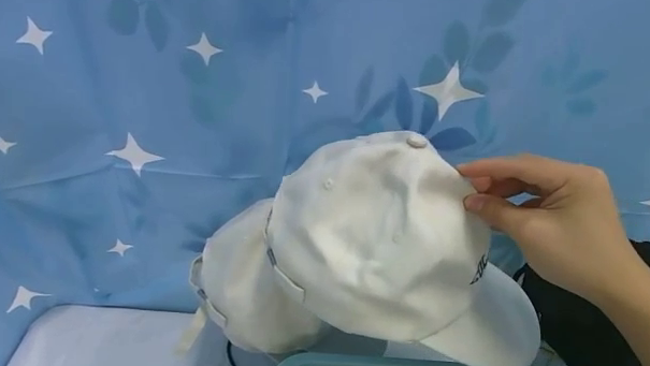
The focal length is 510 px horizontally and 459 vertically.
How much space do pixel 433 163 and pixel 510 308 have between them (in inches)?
6.99

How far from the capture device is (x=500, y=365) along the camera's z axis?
14.43 inches

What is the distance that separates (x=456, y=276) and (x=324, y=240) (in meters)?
0.106

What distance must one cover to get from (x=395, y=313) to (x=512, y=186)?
0.138 metres

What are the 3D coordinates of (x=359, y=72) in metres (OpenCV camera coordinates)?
(0.032, -0.112, 0.493)

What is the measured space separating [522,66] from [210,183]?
362 millimetres

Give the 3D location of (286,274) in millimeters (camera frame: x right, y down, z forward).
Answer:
(-28, 75, 368)

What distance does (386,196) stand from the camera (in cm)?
35.1

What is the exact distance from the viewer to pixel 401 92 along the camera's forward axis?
0.497m

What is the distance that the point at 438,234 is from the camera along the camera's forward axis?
0.335m

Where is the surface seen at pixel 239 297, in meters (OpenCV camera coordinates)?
(-0.084, 0.124, 0.482)

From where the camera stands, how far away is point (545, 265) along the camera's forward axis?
1.048 ft

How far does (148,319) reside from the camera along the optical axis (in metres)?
0.697

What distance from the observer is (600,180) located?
31.5 centimetres

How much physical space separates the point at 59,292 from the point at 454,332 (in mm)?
562

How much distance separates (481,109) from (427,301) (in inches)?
9.53

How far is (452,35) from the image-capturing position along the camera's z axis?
45.7 centimetres

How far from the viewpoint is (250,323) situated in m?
0.479
